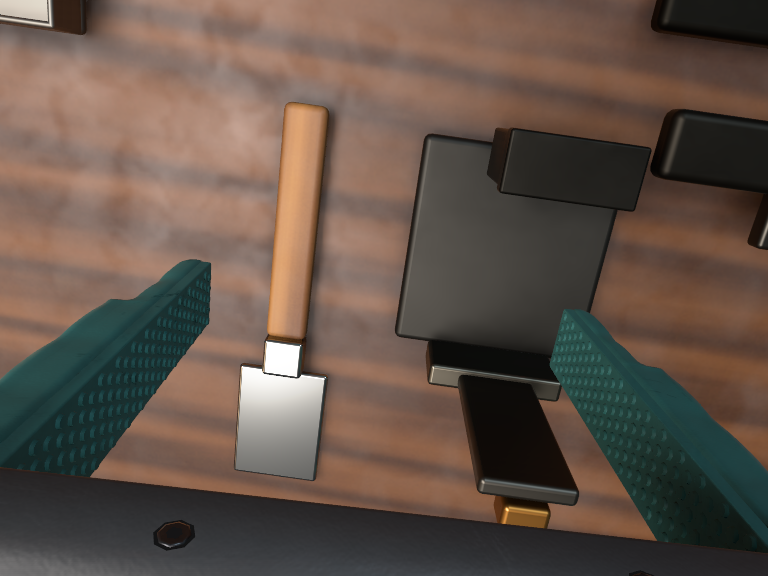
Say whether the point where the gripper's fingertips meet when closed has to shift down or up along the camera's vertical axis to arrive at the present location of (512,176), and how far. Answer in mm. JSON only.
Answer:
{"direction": "up", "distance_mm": 74}

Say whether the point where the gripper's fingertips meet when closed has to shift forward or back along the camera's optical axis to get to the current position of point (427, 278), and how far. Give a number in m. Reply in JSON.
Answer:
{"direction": "forward", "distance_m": 0.197}

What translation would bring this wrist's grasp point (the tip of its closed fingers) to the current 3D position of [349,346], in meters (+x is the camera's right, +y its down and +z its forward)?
(-0.027, 0.035, 0.229)

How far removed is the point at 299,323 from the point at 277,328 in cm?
1.7

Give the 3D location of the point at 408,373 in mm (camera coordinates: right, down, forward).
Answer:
(19, 67, 443)

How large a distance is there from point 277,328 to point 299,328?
0.017 metres

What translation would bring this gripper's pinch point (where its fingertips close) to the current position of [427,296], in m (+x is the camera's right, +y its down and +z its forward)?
(0.031, -0.004, 0.201)

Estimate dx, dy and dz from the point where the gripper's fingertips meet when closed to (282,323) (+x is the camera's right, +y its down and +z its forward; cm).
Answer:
(-7.6, 1.6, 21.0)

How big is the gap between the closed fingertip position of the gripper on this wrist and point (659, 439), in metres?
0.102

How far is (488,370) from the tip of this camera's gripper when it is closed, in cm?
18.8

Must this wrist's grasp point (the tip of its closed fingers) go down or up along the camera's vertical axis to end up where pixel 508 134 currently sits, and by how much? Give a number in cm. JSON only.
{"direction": "up", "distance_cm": 9.8}

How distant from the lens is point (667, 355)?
1.410 feet

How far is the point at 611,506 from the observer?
18.68 inches

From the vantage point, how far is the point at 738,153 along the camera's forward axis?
31.9cm

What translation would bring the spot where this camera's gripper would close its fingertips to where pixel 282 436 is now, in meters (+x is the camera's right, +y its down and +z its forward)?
(-0.083, 0.111, 0.250)

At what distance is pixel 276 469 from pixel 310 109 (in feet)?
0.948

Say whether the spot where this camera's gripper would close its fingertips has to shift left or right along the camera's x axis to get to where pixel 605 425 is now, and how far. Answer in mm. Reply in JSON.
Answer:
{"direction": "right", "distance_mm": 63}

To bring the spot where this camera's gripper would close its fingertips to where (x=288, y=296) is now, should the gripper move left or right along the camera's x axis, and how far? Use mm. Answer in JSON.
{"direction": "left", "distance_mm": 70}

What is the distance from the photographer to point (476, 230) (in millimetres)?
393

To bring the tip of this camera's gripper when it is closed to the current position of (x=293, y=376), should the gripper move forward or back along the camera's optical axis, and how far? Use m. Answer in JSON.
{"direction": "forward", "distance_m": 0.219}
